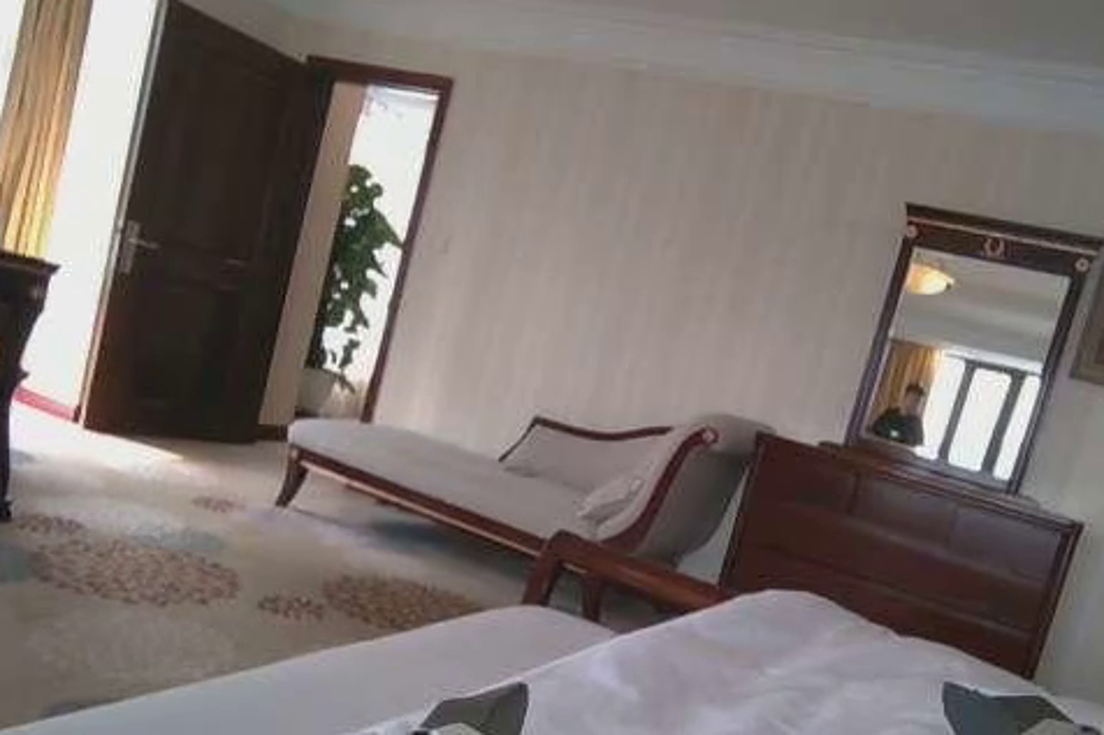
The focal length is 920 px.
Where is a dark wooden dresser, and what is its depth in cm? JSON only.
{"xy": [905, 557], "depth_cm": 314.4}
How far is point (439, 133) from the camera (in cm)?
431.4
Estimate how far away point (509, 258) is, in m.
4.191
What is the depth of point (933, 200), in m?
3.538
